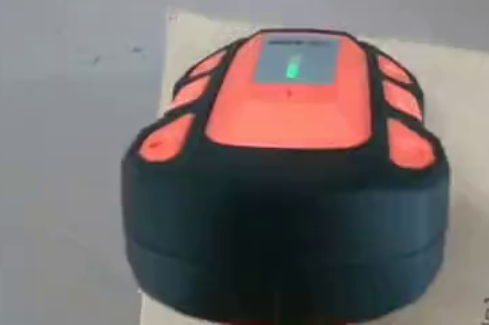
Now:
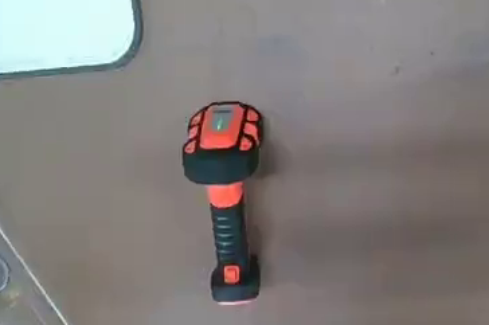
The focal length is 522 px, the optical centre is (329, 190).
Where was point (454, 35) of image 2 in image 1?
hidden
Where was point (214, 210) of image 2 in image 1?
out of view
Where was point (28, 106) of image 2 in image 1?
out of view
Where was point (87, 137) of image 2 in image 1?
out of view
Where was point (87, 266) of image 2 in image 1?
out of view
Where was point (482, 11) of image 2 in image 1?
[212, 9]
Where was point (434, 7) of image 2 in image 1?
out of view
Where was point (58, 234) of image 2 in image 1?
out of view
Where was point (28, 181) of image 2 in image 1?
out of view
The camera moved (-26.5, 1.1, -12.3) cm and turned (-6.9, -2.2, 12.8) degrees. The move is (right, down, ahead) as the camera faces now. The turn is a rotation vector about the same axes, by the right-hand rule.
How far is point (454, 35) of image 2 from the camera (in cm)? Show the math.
Match in image 1: hidden, so can't triangulate
Estimated depth ≈ 52.1 cm
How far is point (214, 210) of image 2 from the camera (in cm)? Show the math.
Match in image 1: out of view, so can't triangulate
Estimated depth ≈ 49.1 cm
